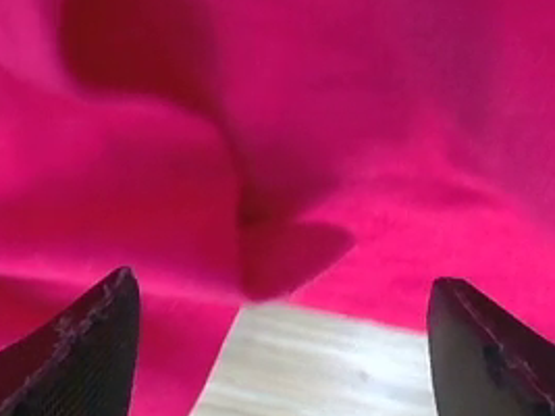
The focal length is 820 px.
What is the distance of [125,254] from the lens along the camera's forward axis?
0.185 meters

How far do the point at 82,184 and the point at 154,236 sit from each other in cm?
2.1

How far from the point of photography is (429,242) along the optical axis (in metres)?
0.193

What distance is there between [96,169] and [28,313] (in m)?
0.038

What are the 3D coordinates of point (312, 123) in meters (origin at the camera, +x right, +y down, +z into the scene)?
(0.008, -0.019, 0.181)

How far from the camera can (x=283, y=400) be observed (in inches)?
9.52

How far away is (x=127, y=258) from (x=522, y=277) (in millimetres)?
93

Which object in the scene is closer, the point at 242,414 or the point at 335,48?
the point at 335,48

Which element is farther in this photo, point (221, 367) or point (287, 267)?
point (221, 367)

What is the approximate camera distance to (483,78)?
164mm

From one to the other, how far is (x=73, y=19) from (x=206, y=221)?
0.175 ft

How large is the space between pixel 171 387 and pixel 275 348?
1.20 inches

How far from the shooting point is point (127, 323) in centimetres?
14.3

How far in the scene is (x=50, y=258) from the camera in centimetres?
18.6

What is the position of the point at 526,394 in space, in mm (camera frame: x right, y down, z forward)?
(28, 21, 91)

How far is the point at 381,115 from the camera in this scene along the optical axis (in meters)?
0.175

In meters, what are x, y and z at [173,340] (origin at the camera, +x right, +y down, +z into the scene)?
(-0.027, 0.035, 0.219)

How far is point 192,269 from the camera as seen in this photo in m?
0.183

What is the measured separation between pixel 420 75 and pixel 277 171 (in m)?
0.042

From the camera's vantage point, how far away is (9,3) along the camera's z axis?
0.141 m
